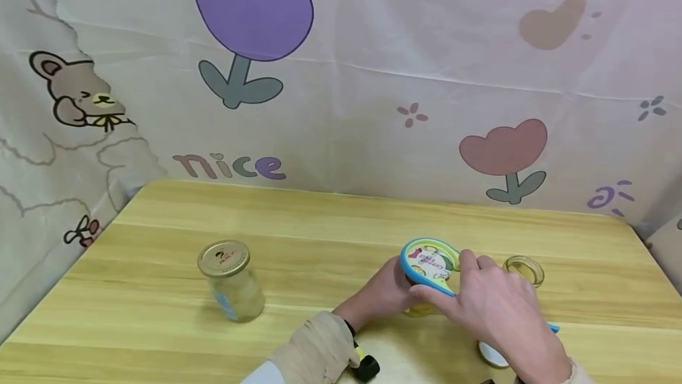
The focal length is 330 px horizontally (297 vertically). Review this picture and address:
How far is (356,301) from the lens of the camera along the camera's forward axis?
17.44 inches

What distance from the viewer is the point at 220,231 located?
61.6 cm

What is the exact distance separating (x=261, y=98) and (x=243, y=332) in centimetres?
37.6

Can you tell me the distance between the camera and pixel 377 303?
42.2cm

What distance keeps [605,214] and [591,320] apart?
1.003ft

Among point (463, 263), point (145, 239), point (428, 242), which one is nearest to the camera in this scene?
point (463, 263)

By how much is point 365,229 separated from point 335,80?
0.934ft

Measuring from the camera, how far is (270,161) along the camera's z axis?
0.65 meters

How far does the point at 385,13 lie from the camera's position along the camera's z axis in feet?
1.36

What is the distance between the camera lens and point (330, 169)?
2.101ft

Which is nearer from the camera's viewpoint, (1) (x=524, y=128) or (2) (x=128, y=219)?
(1) (x=524, y=128)

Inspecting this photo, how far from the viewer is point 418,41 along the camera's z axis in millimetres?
433

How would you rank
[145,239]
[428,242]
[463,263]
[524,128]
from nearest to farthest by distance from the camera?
[463,263], [428,242], [524,128], [145,239]

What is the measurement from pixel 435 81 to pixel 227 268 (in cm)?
38.6

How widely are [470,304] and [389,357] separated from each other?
18.0 cm

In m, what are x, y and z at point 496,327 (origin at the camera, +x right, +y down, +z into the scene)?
(0.152, 0.148, 0.307)

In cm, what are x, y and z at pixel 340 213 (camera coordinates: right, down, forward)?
(0.1, 4.5, 64.7)

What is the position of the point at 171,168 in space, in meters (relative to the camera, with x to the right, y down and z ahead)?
(-0.319, -0.049, 0.690)

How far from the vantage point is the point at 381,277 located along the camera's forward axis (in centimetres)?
44.6

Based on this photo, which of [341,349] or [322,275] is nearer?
[341,349]

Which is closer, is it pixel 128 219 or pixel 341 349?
pixel 341 349

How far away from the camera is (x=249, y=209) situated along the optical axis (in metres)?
0.66

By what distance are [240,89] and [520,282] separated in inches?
18.87
